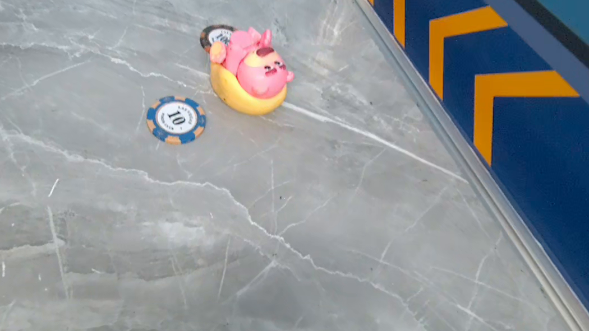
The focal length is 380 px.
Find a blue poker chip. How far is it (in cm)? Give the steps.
Location: (176, 114)
Endpoints: (146, 120), (206, 120)
Size in pixels = 206 - 146 = 60 px
Physical size: about 4.0 cm
Depth = focal length * physical size / size in pixels = 380 * 4.0 / 60 = 25.3 cm
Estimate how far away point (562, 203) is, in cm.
29.9
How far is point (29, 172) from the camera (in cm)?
21.9
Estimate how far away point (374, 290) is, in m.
0.215
